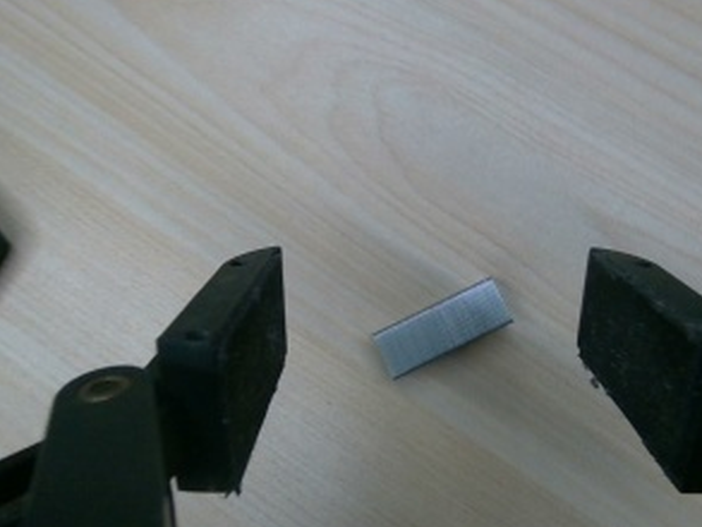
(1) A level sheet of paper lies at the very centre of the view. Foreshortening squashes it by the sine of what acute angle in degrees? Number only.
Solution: 80
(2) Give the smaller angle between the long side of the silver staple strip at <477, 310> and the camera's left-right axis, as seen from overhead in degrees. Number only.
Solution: 26
